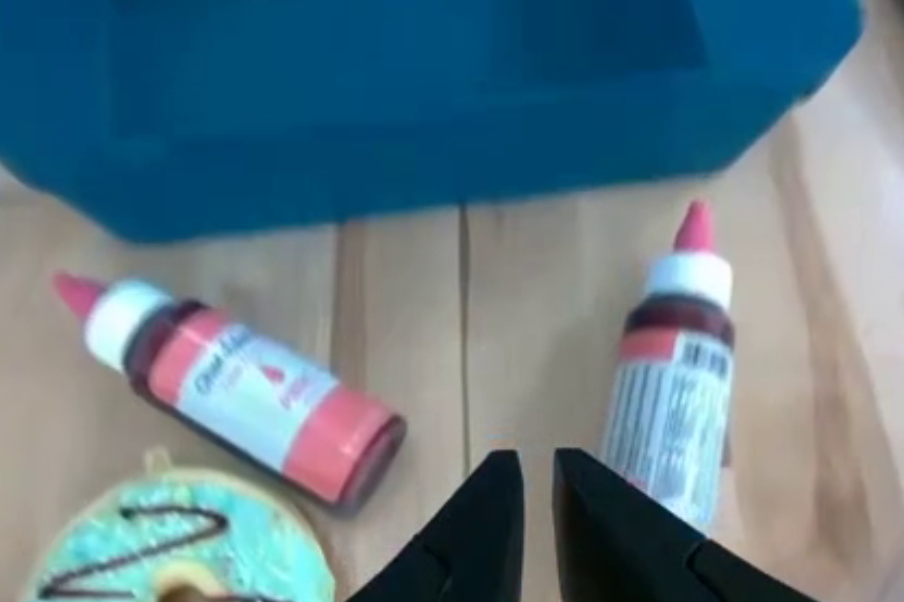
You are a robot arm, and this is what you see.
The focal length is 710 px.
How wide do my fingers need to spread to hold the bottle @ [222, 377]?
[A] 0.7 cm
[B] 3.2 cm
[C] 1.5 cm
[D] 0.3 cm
B
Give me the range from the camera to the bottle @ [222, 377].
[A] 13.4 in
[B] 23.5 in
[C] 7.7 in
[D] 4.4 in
C
